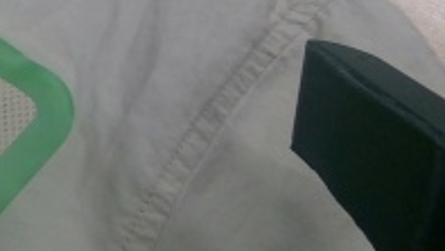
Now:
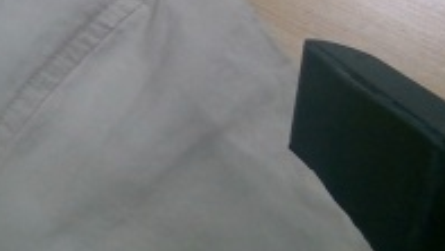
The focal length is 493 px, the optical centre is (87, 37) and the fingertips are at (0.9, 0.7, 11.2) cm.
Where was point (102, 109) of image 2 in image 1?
[276, 145]
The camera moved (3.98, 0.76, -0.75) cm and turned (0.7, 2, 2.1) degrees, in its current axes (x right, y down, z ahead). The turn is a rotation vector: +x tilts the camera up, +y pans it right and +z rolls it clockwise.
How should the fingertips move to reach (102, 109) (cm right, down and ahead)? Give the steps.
Match in image 1: (276, 145)
Lens distortion: small
With the camera's turn undone = (276, 145) rotated by (-0.7, -2, -2.1) degrees = (261, 143)
Disparity in x = 261 − 102 = 159 px
Pixels from centre = 261 − 87 = 174 px
Depth = (focal length × move right − pixels from centre × move ahead) / disparity = (493 × 3.98 − 174 × (-0.75)) / 159 = (1962.14 − (-130.5)) / 159 = 2092.64 / 159 = 13.2 cm
Right of the camera = (x − centre x) × depth / focal length = (102 − 87) × 13.2 / 493 = 0.4 cm
Down from the camera = (y − centre y) × depth / focal length = (109 − 37) × 13.2 / 493 = 1.9 cm
From the fingertips = (right, down, depth) − fingertips = (0.4, 1.9, 13.2) − (0.9, 0.7, 11.2) = (-0.5, 1.2, 2.0) cm
Between the fingers? maybe
